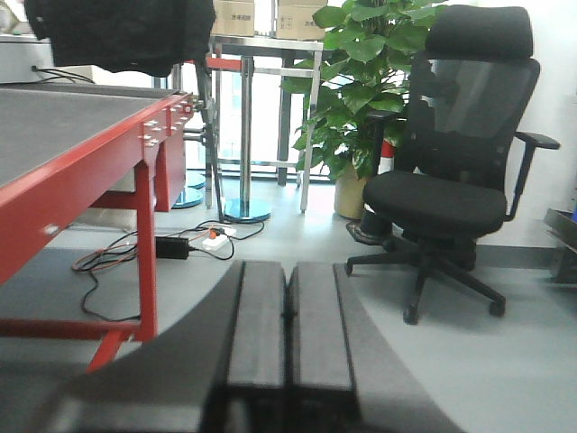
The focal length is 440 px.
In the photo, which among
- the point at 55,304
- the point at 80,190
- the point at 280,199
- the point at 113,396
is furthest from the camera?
the point at 280,199

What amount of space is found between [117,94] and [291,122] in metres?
1.657

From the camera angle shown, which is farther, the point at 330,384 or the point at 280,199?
the point at 280,199

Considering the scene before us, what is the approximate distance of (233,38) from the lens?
223.3 cm

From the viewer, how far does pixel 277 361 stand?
0.077 metres

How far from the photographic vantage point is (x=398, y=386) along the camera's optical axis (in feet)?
0.236

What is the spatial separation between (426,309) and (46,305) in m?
1.408

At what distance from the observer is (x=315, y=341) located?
0.082m

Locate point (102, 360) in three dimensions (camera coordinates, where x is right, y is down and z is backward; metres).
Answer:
(-0.470, 0.439, -1.172)

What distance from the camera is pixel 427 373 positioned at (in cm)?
137.9

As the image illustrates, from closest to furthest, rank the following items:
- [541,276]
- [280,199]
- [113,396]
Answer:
[113,396] < [541,276] < [280,199]

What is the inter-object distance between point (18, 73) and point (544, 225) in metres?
2.093

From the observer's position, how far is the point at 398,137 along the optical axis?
2088mm

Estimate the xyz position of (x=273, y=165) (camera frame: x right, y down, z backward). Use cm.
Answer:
(-4.6, -19.2, -295.2)

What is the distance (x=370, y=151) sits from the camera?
225.2cm

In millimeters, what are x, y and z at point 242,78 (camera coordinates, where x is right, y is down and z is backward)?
(-188, -578, -2226)

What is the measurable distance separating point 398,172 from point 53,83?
4.504 ft

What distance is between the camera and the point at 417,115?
1.915 metres

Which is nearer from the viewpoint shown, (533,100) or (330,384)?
(330,384)

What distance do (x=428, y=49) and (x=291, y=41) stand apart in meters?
0.690

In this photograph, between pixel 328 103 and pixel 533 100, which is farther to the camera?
pixel 328 103

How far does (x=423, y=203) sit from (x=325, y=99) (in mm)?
1076

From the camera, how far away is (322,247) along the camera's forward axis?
2.175m
